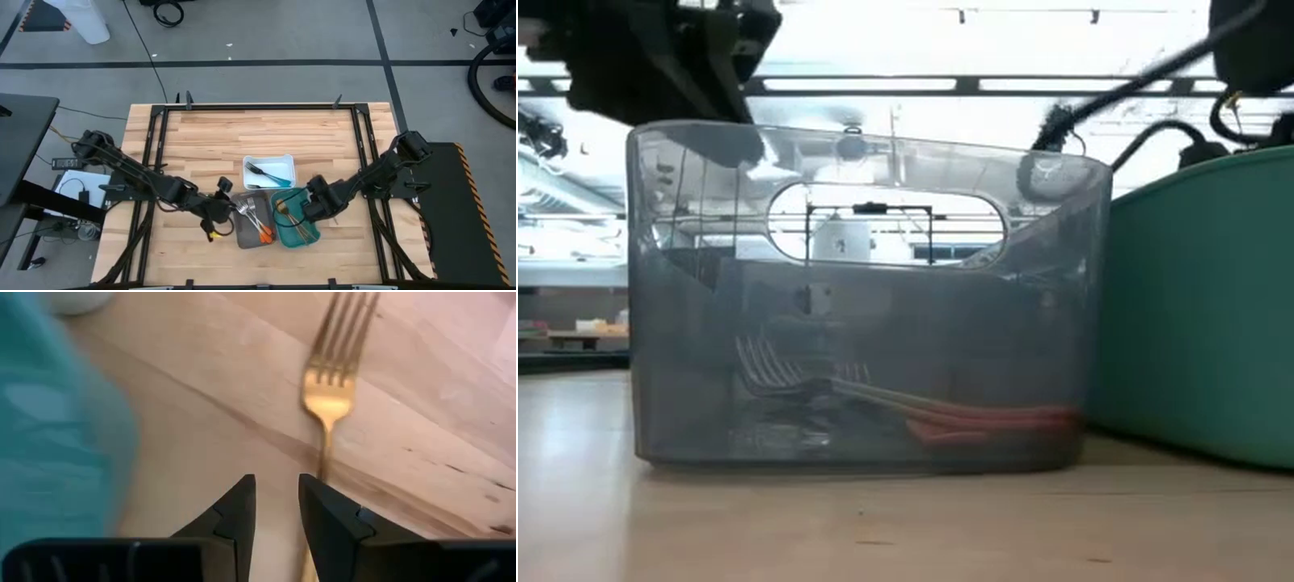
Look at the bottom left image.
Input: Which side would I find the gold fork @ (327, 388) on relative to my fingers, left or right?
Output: From what I can see, right.
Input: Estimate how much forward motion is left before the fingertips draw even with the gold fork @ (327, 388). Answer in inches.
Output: Still 1.7 in.
